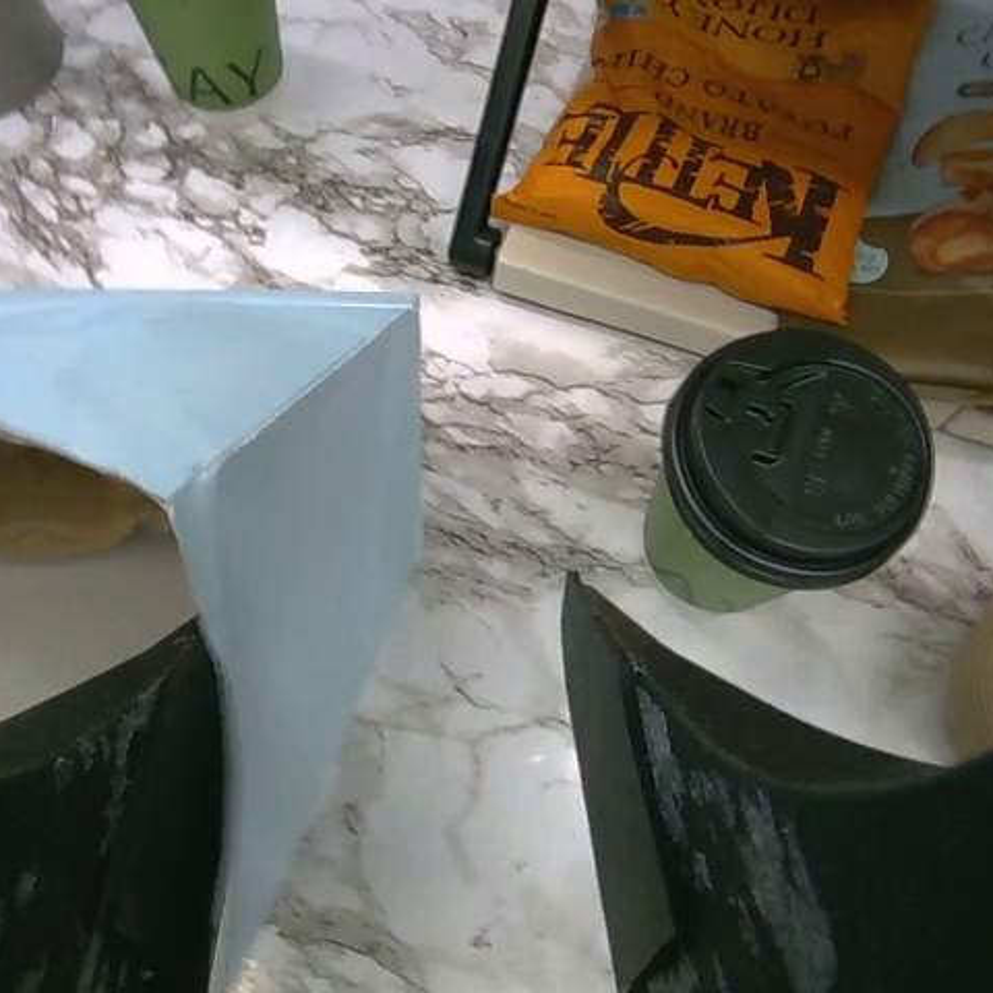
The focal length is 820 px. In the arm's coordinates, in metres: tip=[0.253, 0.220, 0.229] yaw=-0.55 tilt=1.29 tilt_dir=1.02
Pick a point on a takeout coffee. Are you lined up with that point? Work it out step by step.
Takeout coffee: pixel (793, 466)
Spot straight below the gripper: (440, 753)
Gap right in the picture ≈ 0.117 m
Gap up in the picture ≈ 0.072 m
Picture right, in the arm's axes = (cos(yaw), sin(yaw)) = (cos(-0.55), sin(-0.55)) = (0.853, -0.523)
Picture up, in the arm's axes = (-sin(yaw), cos(yaw)) = (0.523, 0.853)
Move = gap right · picture right + gap up · picture up = 0.117 · (0.853, -0.523) + 0.072 · (0.523, 0.853) = (0.137, 0.000) m
Target = tip + move = (0.253, 0.220) + (0.137, 0.000) = (0.390, 0.220) m
Length of the move = √(0.137² + 0.000²) = 0.137 m
Lined up (within 0.02 m)? 0.137 ≥ 0.02, so no
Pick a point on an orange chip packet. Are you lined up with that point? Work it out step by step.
Orange chip packet: pixel (710, 145)
Spot straight below the gripper: (440, 753)
Gap right in the picture ≈ 0.131 m
Gap up in the picture ≈ 0.263 m
Picture right, in the arm's axes = (cos(yaw), sin(yaw)) = (cos(-0.55), sin(-0.55)) = (0.853, -0.523)
Picture up, in the arm's axes = (-sin(yaw), cos(yaw)) = (0.523, 0.853)
Move = gap right · picture right + gap up · picture up = 0.131 · (0.853, -0.523) + 0.263 · (0.523, 0.853) = (0.249, 0.156) m
Target = tip + move = (0.253, 0.220) + (0.249, 0.156) = (0.502, 0.376) m
Length of the move = √(0.249² + 0.156²) = 0.294 m
Lined up (within 0.02 m)? 0.294 ≥ 0.02, so no
